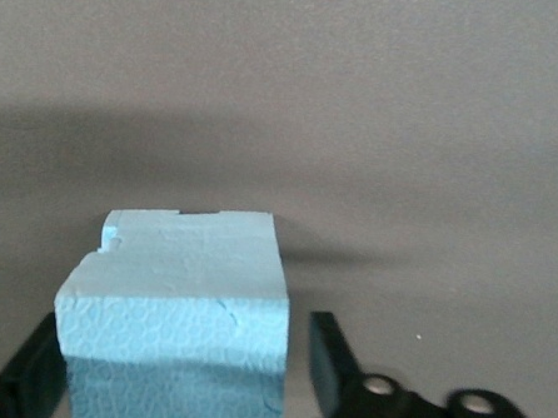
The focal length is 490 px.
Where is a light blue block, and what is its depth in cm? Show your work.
Location: (174, 313)
Edges: (59, 336), (287, 336)
Size in the image = 287 - 59 = 228 px
Physical size ≈ 5.6 cm
Depth = focal length · physical size / size in the image = 490 · 5.6 / 228 = 12.0 cm
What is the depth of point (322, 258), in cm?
18.1
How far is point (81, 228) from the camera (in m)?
0.180
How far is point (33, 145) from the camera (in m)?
0.173
